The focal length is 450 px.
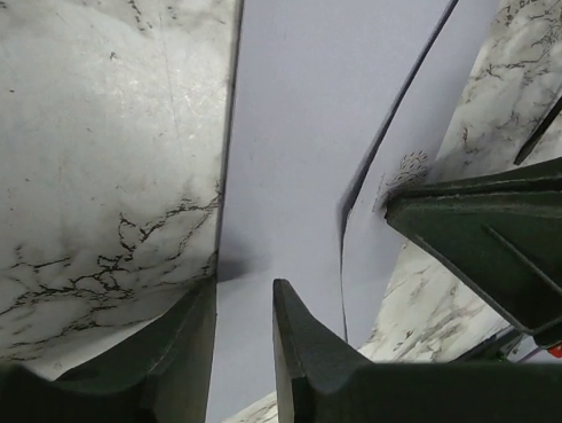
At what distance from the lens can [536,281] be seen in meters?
0.189

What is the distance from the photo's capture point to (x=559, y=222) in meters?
0.172

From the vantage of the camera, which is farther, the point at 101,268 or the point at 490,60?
the point at 490,60

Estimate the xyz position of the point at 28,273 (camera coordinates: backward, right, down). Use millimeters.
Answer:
(-105, -61, 15)

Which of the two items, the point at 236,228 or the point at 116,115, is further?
the point at 236,228

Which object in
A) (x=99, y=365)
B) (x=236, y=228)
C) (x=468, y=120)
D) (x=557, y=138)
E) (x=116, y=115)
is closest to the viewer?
(x=99, y=365)

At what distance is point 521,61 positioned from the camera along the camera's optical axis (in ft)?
0.670

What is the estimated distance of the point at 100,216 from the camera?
4.32 inches

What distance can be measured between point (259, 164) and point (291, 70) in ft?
0.093

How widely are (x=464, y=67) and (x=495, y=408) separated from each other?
0.170 metres

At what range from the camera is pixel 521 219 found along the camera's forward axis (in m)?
0.175

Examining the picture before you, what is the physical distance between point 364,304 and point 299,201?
106 millimetres

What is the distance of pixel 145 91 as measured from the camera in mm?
101

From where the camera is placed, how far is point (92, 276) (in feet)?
0.387

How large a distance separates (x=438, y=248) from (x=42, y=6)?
16.2 cm

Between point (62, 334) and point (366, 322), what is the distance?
17.5cm

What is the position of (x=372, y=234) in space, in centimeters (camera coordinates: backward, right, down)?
(-20.2, 4.1, 1.0)

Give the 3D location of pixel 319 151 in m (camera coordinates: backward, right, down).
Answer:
(-0.149, 0.013, -0.019)

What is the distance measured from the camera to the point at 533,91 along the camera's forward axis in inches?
9.04

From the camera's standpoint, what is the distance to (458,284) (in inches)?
12.92

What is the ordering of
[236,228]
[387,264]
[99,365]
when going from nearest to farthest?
[99,365] → [236,228] → [387,264]

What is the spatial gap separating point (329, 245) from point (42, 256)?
0.360 feet

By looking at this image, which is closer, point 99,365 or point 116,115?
point 99,365
